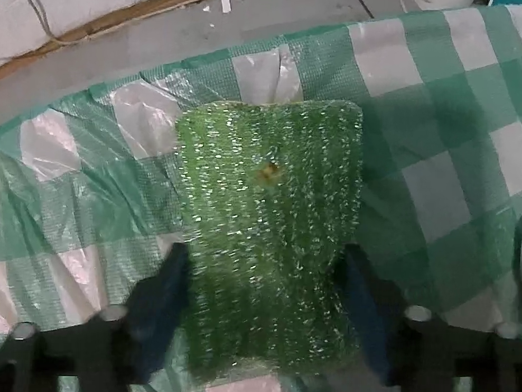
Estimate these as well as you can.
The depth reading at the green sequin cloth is 0.119m.
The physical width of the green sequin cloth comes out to 0.062m.
